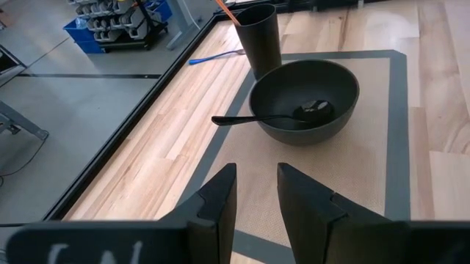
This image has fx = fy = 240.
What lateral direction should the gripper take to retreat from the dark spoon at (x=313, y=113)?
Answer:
Left.
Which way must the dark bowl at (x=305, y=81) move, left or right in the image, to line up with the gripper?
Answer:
Left.
